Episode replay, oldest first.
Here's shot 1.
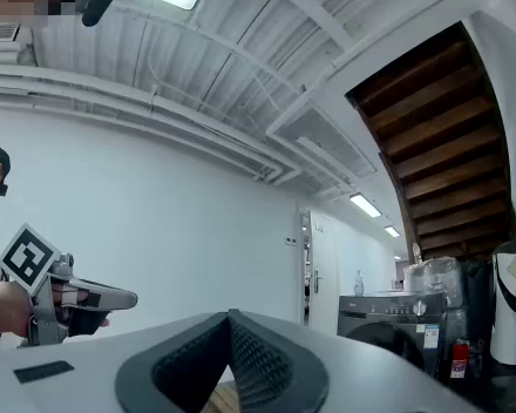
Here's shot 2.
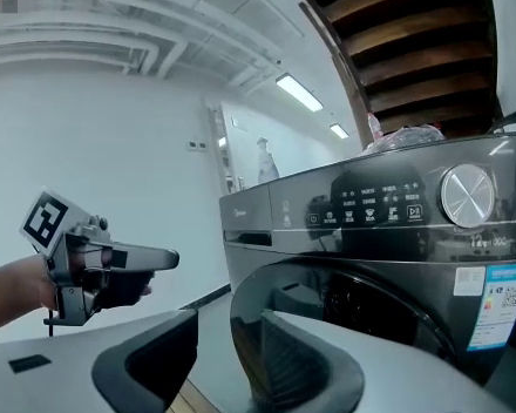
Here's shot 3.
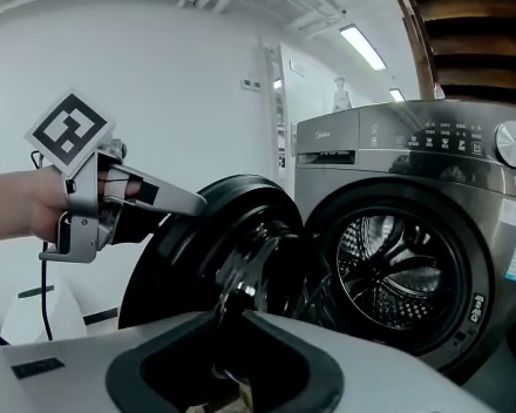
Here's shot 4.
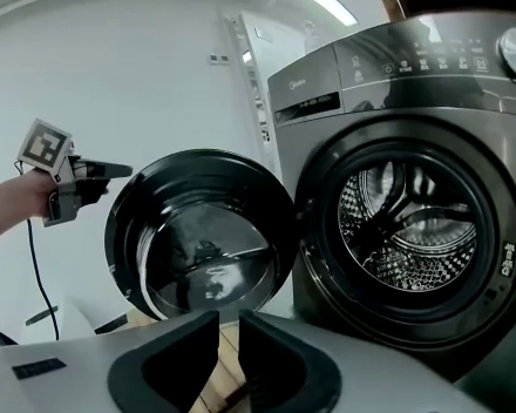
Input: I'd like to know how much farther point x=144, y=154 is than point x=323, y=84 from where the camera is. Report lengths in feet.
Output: 2.5
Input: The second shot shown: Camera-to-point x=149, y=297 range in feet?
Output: 3.6
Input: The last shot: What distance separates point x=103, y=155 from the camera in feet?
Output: 2.9
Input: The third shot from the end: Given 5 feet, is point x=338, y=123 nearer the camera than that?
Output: nope
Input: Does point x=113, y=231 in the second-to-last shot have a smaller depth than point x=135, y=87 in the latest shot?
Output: yep
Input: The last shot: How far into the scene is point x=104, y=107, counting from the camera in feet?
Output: 2.7
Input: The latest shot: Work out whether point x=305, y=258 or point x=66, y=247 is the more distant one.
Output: point x=66, y=247
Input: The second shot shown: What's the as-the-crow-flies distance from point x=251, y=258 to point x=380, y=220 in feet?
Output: 0.9
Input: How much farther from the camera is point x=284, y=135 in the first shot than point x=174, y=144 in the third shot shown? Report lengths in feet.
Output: 2.3
